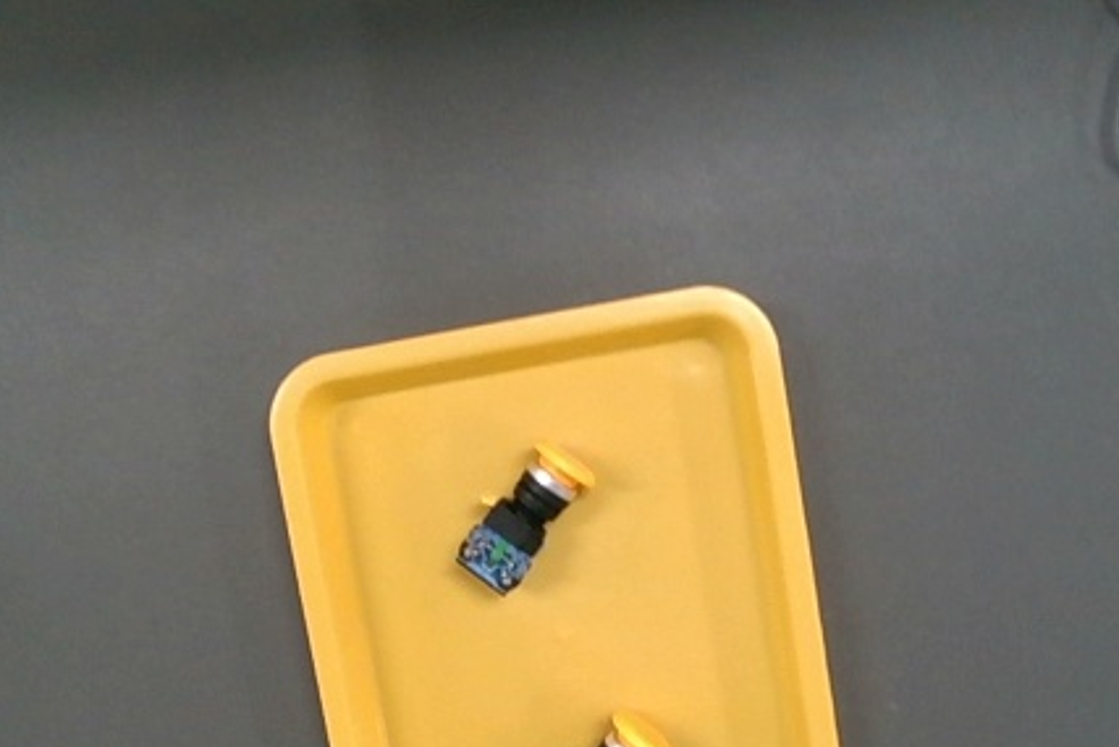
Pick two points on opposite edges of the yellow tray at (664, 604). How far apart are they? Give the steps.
Physical size ≈ 26.3 cm
Edge pixels: (317, 672), (813, 589)
Apparent size = √((813 − 317)² + (672 − 589)²) = 503 px
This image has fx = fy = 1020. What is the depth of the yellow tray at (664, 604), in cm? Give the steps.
Depth = focal length × physical size / apparent size = 1020 × 26.3 / 503 = 53.3 cm
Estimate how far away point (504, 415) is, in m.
0.55
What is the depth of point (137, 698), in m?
0.58
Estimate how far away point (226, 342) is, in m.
0.56
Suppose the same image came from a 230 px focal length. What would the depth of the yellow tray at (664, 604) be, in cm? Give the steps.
Depth = focal length × physical size / apparent size = 230 × 26.3 / 503 = 12.0 cm
